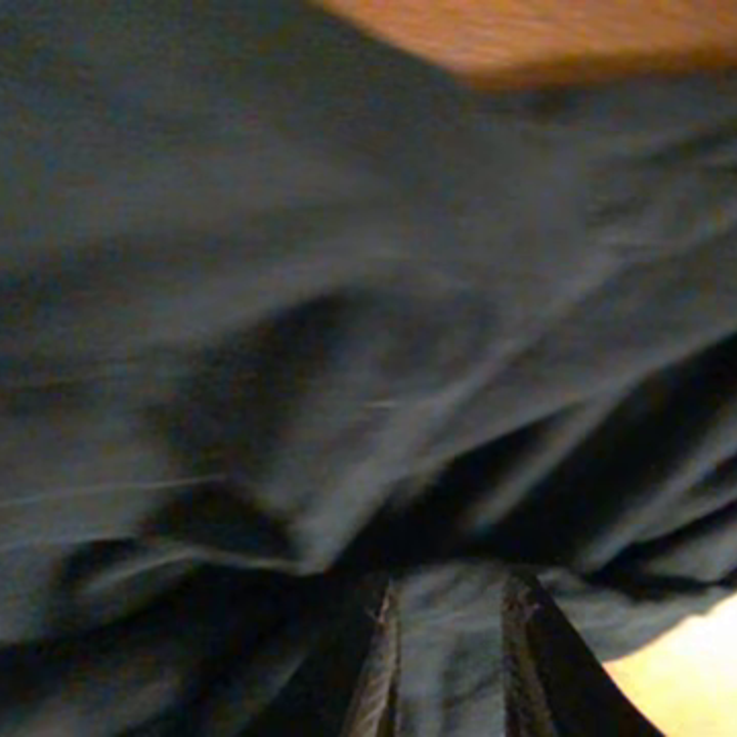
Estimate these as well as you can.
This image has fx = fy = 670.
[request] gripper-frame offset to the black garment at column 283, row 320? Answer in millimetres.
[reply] 34 mm to the left, 23 mm up, 52 mm forward.
